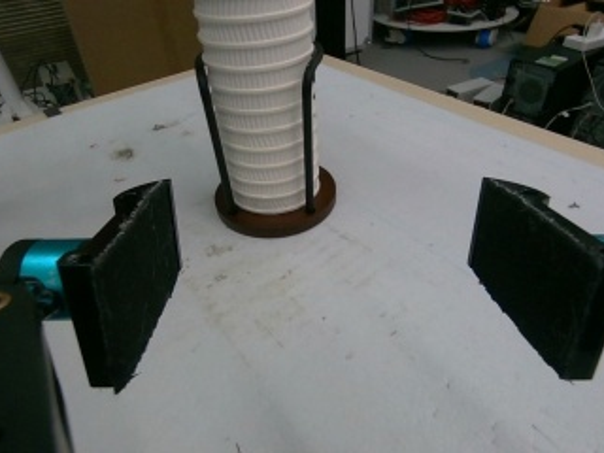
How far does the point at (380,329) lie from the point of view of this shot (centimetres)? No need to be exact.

26 centimetres.

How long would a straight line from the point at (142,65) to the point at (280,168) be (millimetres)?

1766 millimetres.

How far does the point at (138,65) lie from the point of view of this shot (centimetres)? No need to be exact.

178 centimetres.

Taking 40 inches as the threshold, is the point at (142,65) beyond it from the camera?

Yes.

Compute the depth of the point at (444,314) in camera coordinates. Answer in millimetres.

263 millimetres.

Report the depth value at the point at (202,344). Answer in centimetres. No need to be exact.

25 centimetres.

